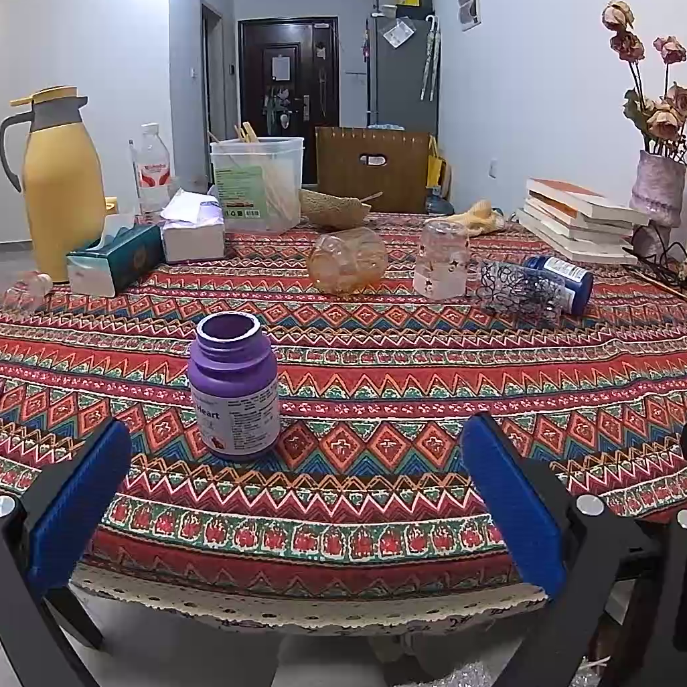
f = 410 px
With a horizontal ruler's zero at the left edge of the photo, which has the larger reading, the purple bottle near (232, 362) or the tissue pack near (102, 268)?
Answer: the purple bottle
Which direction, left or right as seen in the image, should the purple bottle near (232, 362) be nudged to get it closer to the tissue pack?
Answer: left
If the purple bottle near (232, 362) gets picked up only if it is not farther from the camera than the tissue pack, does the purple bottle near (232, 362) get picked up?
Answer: yes
